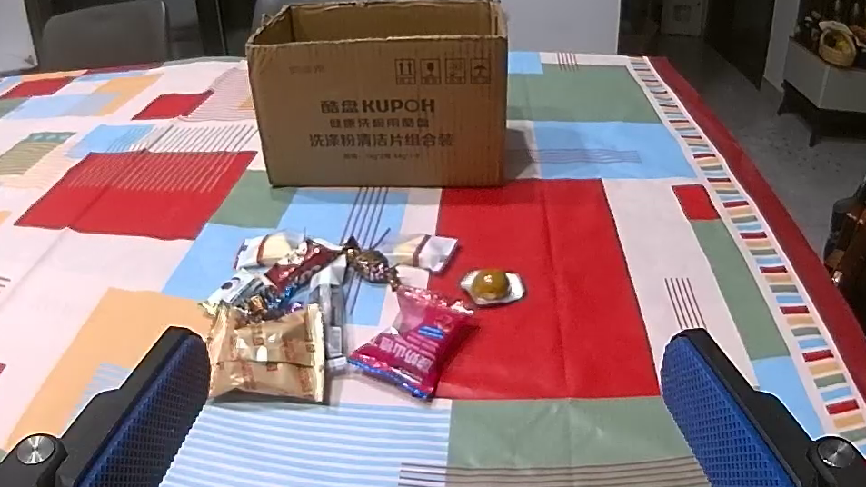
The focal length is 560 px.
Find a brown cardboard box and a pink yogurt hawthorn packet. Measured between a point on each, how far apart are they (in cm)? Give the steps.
Brown cardboard box: pixel (369, 94), depth ≈ 48.6 cm
Pink yogurt hawthorn packet: pixel (409, 357), depth ≈ 33.0 cm
Offset in the image plane ≈ 18.4 cm
Depth offset = 48.6 − 33.0 = 15.6 cm
Total distance = √(offset in the image plane² + depth offset²) = √(18.4² + 15.6²) = 24.1 cm
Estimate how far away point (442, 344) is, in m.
0.338
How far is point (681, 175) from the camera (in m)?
0.537
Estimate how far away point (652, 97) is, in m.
0.722
